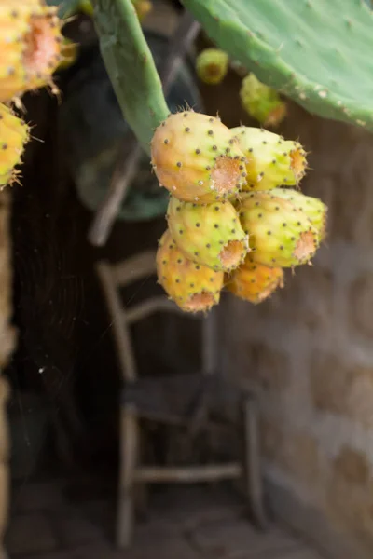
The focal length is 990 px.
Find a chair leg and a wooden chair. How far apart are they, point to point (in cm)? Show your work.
Chair leg: at (126, 475), depth ≈ 301.5 cm
Wooden chair: at (172, 402), depth ≈ 299.2 cm
Difference in the image plane ≈ 26.5 cm
Depth difference = 301.5 − 299.2 = 2.3 cm
Distance = √(difference in the image plane² + depth difference²) = √(26.5² + 2.3²) = 26.6 cm
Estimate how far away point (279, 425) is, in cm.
302.5
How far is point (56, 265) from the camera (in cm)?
175.5
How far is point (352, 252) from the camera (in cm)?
266.0
